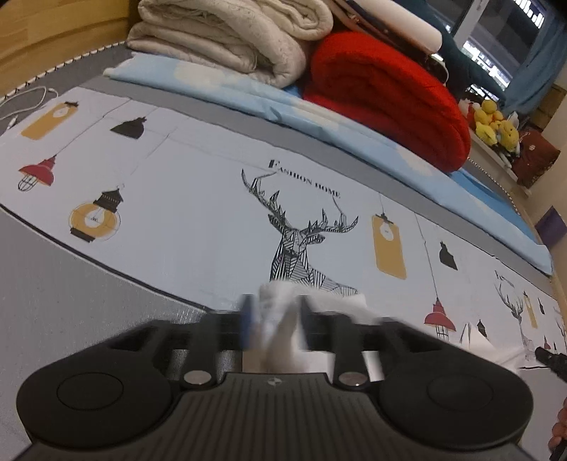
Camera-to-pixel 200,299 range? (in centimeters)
24.7
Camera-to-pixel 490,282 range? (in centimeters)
47.8
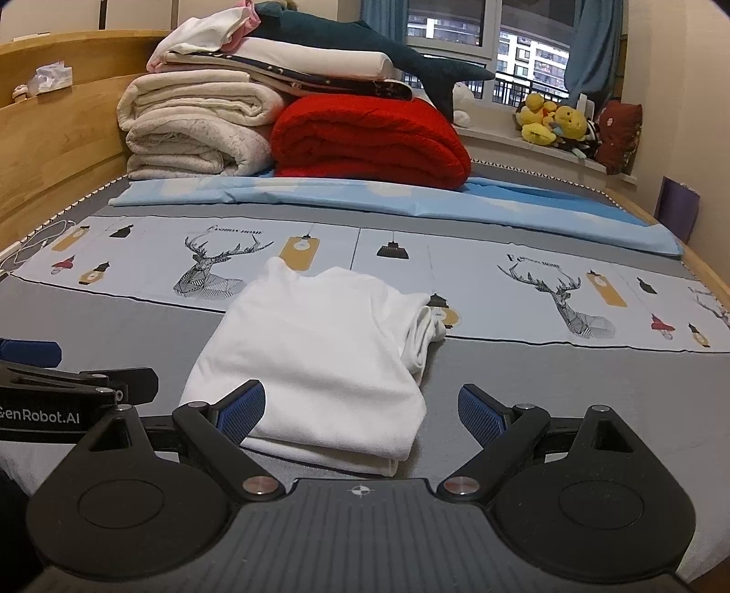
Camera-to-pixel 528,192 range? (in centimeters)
105.9
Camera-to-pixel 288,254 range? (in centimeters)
60.6
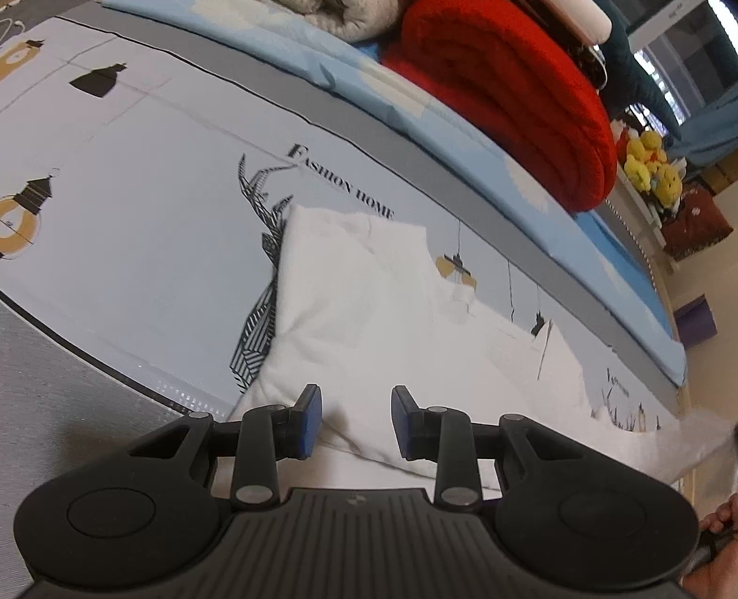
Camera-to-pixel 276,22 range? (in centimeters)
40.7
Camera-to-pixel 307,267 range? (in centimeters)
27.5
